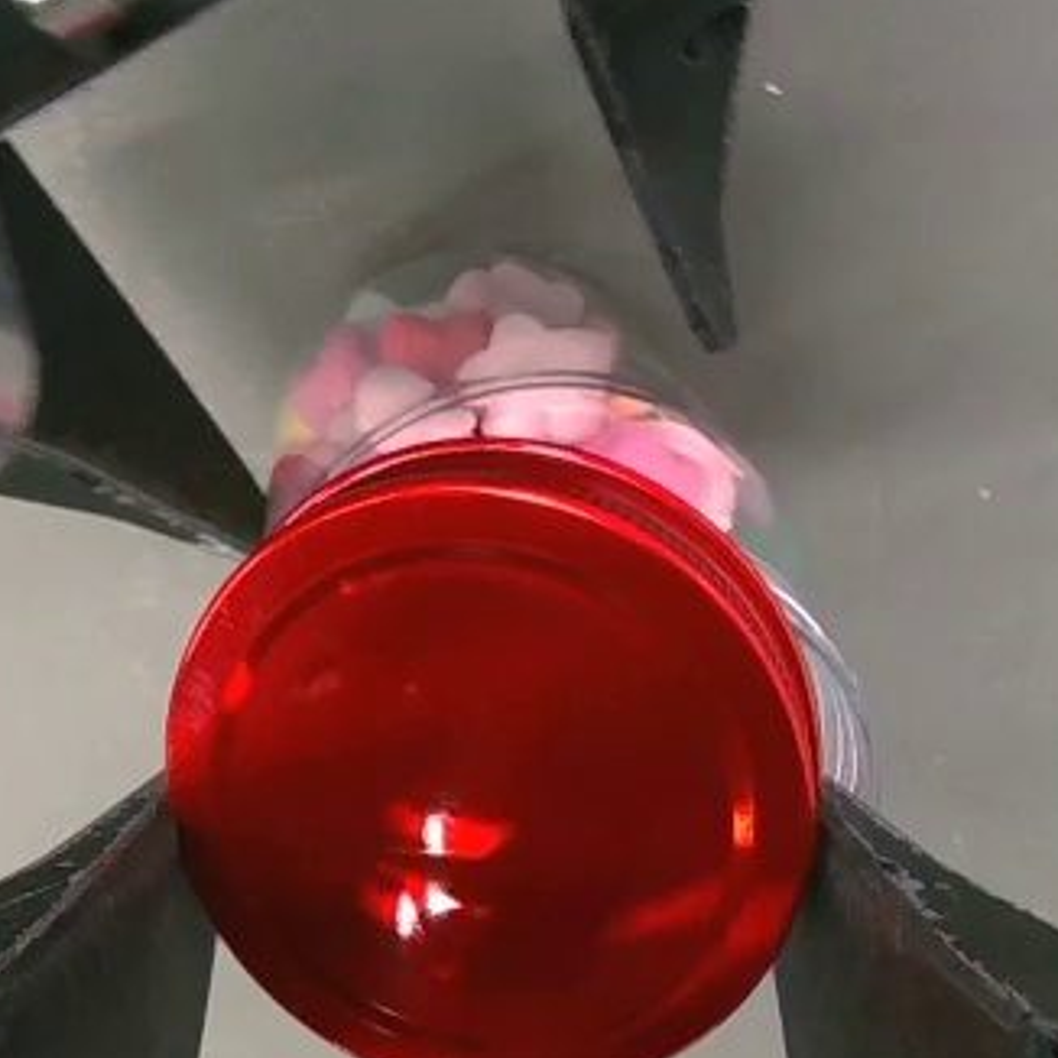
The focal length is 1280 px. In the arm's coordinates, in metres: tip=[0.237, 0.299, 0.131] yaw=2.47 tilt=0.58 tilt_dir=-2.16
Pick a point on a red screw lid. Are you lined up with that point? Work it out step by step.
Red screw lid: at (481, 806)
Going straight down, the gripper lands at: (500, 793)
Gap right in the image ~ 0.000 m
Gap up in the image ~ 0.011 m
Image right, in the arm's axes = (cos(yaw), sin(yaw)) = (cos(2.47), sin(2.47)) = (-0.783, 0.622)
Image up, in the arm's axes = (-sin(yaw), cos(yaw)) = (-0.622, -0.783)
Move = gap right * image right + gap up * image up = 0.000 * (-0.783, 0.622) + 0.011 * (-0.622, -0.783) = (-0.007, -0.009) m
Goal = tip + move = (0.237, 0.299) + (-0.007, -0.009) = (0.230, 0.290) m
Length of the move = sqrt((-0.007)**2 + (-0.009)**2) = 0.011 m
Lined up (within 0.02 m)? 0.011 < 0.02, so yes
